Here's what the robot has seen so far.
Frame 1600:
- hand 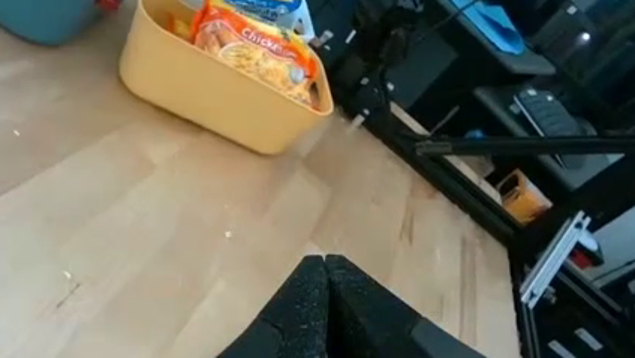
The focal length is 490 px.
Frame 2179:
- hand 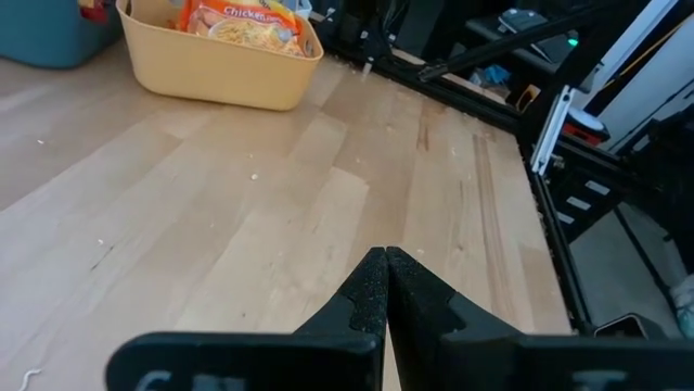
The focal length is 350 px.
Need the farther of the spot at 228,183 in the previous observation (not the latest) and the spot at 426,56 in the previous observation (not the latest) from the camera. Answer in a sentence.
The spot at 426,56 in the previous observation (not the latest) is the farther one.
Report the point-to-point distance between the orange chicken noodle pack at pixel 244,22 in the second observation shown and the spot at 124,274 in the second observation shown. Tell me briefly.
Best guess: 28.9 centimeters.
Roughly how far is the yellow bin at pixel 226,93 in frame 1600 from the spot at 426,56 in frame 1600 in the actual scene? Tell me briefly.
Close to 80.6 centimeters.
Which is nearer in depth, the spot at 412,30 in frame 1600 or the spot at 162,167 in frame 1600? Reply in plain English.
The spot at 162,167 in frame 1600, by the look of it.
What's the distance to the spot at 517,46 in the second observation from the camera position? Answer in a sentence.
It's about 56.1 centimeters away.
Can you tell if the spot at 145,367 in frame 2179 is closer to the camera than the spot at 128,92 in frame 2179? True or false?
true
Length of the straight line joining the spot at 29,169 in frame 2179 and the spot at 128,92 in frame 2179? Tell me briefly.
Approximately 13.8 centimeters.
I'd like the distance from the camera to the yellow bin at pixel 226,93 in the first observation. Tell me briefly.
Somewhere near 44.3 centimeters.
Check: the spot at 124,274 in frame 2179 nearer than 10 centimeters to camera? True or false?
false
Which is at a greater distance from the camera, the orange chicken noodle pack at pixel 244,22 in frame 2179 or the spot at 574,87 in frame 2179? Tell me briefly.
The spot at 574,87 in frame 2179, by depth.
